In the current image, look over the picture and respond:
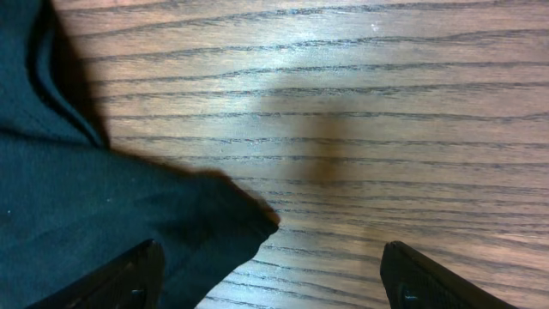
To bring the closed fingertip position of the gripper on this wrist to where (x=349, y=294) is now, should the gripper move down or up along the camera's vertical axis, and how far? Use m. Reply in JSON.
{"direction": "down", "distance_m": 0.027}

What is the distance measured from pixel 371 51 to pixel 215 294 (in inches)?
4.90

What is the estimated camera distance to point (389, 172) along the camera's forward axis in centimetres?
11.2

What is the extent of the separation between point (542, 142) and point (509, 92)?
0.076 ft

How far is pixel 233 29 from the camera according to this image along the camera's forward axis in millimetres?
110

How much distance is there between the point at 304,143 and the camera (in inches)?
4.47

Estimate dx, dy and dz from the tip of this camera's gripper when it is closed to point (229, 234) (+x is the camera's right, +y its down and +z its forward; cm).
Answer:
(-1.8, 0.0, 2.4)

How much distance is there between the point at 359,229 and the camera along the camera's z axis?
0.117 m

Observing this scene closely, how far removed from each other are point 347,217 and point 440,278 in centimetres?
5.2

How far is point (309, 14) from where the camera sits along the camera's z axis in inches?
4.18

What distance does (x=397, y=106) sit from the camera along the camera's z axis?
10.8 cm

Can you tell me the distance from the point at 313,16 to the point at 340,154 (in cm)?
5.5

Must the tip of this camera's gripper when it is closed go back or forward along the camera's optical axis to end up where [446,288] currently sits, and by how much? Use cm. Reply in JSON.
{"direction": "back", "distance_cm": 3.3}

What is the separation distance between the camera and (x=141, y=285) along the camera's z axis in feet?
0.263

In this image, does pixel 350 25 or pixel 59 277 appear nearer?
pixel 350 25

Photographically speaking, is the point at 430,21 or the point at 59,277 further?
the point at 59,277

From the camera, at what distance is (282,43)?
0.109 metres

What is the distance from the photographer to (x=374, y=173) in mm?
113

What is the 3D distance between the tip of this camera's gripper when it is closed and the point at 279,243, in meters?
0.027

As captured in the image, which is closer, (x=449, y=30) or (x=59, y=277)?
(x=449, y=30)

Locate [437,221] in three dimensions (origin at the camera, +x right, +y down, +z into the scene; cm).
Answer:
(6.8, 2.8, 11.3)

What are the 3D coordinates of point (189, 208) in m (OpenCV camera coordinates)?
(-0.035, 0.023, 0.119)

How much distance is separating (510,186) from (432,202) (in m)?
0.030

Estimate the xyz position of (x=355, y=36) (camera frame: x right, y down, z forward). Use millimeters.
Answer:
(32, -45, 106)

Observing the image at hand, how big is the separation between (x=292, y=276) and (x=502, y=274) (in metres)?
0.087
